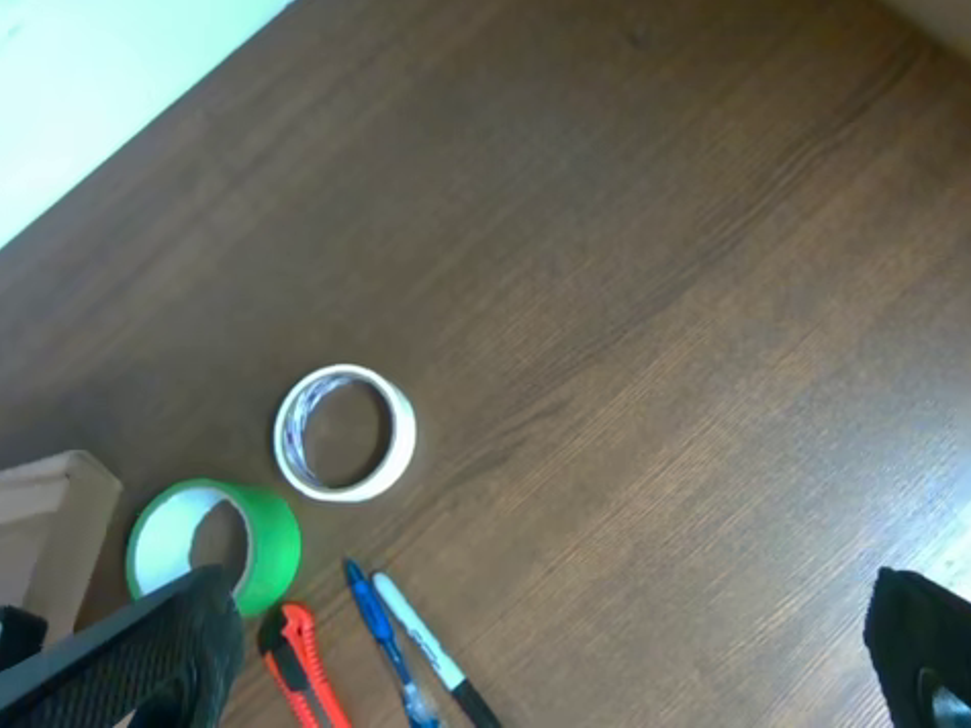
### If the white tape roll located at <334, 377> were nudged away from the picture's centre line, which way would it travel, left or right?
left

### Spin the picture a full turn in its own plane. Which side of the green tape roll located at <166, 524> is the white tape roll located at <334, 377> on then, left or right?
right

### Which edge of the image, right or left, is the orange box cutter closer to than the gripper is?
left

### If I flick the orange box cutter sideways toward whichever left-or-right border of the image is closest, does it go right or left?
left

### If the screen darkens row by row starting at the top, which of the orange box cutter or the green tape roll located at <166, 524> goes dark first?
the green tape roll

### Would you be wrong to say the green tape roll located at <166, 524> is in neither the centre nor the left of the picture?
yes

